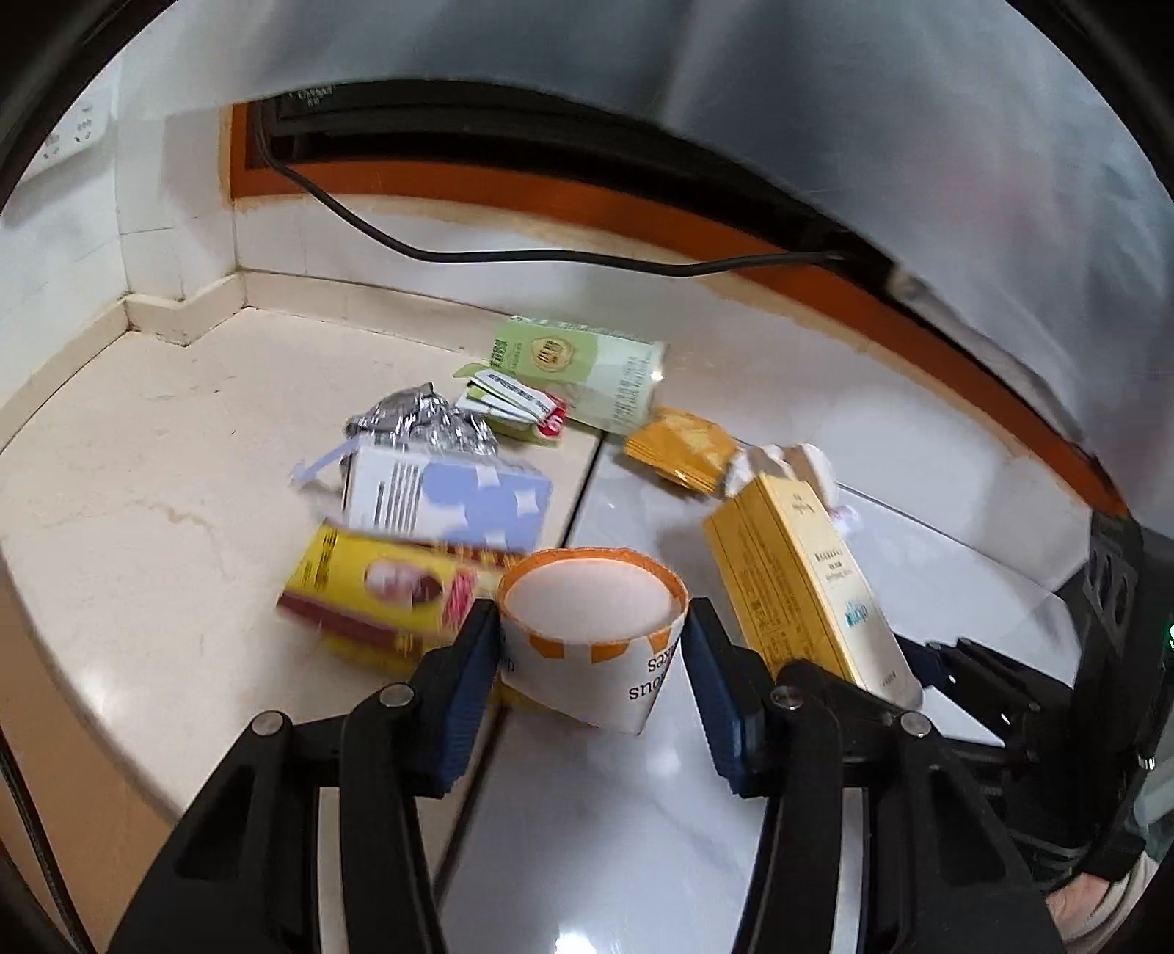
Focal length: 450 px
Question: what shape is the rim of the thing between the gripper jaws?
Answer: Its rim is a rounded oval.

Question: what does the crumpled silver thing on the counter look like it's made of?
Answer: It looks like metallic foil.

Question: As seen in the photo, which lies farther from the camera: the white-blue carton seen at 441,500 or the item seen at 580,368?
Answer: the item seen at 580,368

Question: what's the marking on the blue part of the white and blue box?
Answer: white star-like sparkles

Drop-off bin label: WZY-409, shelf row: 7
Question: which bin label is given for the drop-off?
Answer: The drop-off bin label is WZY-409.

